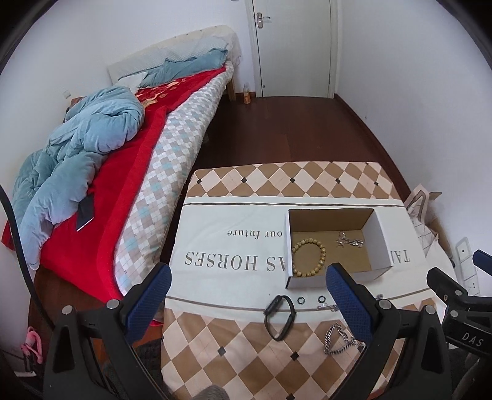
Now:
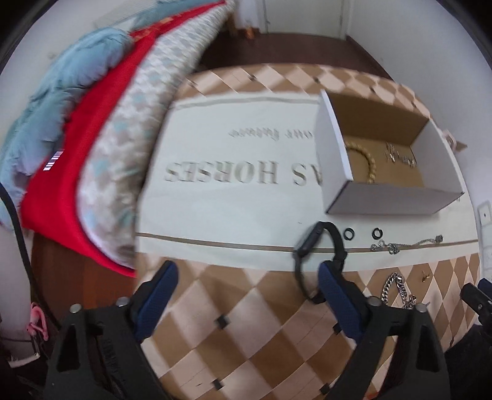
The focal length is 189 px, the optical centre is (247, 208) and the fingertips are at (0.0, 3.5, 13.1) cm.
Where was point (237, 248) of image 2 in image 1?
[231, 309]
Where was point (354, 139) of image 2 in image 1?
[311, 234]
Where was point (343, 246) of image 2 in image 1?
[294, 309]
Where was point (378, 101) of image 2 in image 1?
[328, 207]
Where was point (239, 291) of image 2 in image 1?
[232, 333]
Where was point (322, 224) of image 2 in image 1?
[280, 296]
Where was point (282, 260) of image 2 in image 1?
[258, 316]
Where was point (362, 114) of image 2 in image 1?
[315, 219]
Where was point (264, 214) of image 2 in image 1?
[248, 289]
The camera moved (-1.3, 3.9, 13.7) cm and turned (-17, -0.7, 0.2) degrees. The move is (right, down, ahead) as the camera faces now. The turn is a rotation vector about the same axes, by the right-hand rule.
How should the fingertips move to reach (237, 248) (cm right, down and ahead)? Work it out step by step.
Match in image 1: (231, 309)
Lens distortion: too large to triangulate
Estimated depth ≈ 19.0 cm
Right of the camera = (x − centre x) × depth / focal length = (237 − 247) × 19.0 / 189 = -1.0 cm
Down from the camera = (y − centre y) × depth / focal length = (248 − 208) × 19.0 / 189 = 4.0 cm
From the fingertips = (right, down, depth) − fingertips = (-1.0, 4.0, 19.0) − (0.0, 3.5, 13.1) = (-1.0, 0.5, 5.9) cm
Would the fingertips close on that exact spot? no
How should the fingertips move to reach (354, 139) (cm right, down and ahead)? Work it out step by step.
Match in image 1: (311, 234)
Lens distortion: too large to triangulate
Estimated depth ≈ 21.9 cm
Right of the camera ≈ 14.8 cm
Down from the camera ≈ -9.6 cm
From the fingertips = (right, down, depth) − fingertips = (14.8, -9.6, 21.9) − (0.0, 3.5, 13.1) = (14.8, -13.1, 8.8) cm
Would the fingertips close on that exact spot? no
